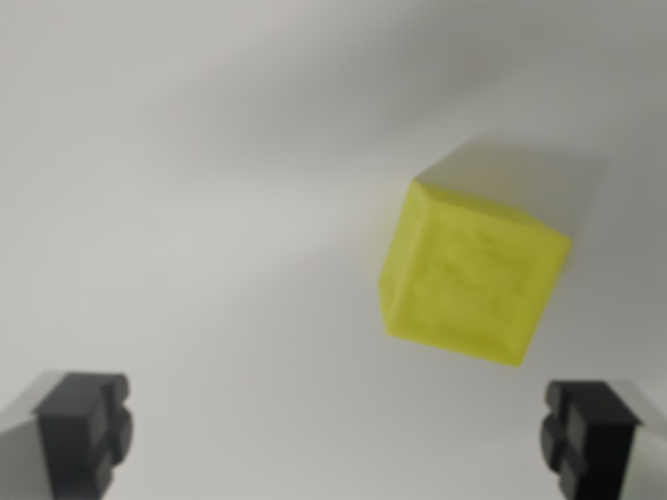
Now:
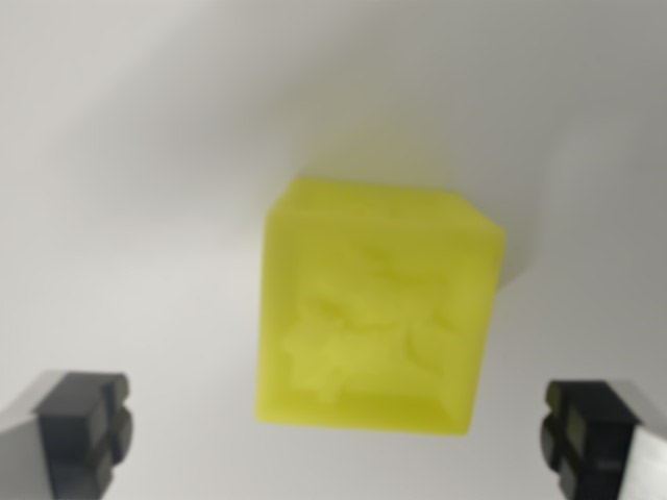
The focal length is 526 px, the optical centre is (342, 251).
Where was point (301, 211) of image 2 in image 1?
[447, 205]
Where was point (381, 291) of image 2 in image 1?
[485, 264]
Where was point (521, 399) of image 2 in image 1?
[534, 367]
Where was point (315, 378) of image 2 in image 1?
[428, 313]
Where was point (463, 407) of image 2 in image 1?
[518, 348]
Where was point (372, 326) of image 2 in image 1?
[473, 286]
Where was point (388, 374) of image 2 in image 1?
[475, 319]
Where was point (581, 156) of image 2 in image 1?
[612, 203]
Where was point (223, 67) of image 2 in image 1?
[385, 96]
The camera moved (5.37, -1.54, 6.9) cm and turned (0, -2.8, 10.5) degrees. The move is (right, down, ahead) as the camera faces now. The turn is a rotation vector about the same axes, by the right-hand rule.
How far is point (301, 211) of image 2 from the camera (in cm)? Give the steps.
In image 1: (447, 205)
Lens distortion: small
Without the rotation = (447, 205) rotated by (0, 2.8, -10.5) degrees = (464, 184)
Shift in x = 464 - 301 = 163 px
Pixels from centre = 464 - 342 = 122 px
Depth = (focal length × move right - pixels from centre × move ahead) / shift = (526 × 5.37 - 122 × 6.9) / 163 = (2824.62 - 841.8) / 163 = 1982.82 / 163 = 12.2 cm
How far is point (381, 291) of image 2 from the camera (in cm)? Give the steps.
In image 1: (485, 264)
Lens distortion: small
Without the rotation = (485, 264) rotated by (0, 2.8, -10.5) degrees = (513, 235)
Shift in x = 513 - 381 = 132 px
Pixels from centre = 513 - 342 = 171 px
Depth = (focal length × move right - pixels from centre × move ahead) / shift = (526 × 5.37 - 171 × 6.9) / 132 = (2824.62 - 1179.9) / 132 = 1644.72 / 132 = 12.5 cm
